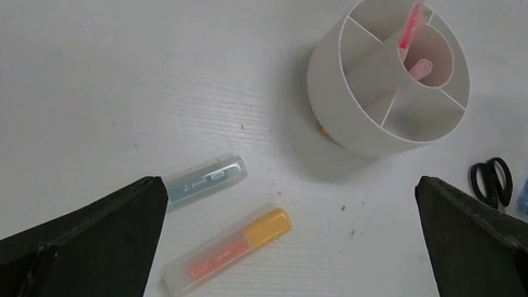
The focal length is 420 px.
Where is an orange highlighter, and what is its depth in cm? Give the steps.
Pixel: (188, 272)
Edge pixels: (166, 285), (285, 213)
Size in pixels = sqrt((285 - 166)**2 + (285 - 213)**2) = 139 px
Real size ~ 11.7 cm
Distance = focal length * real size / size in pixels = 420 * 11.7 / 139 = 35.4 cm
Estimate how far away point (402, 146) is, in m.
0.381
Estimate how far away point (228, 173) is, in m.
0.381
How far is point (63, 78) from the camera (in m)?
0.350
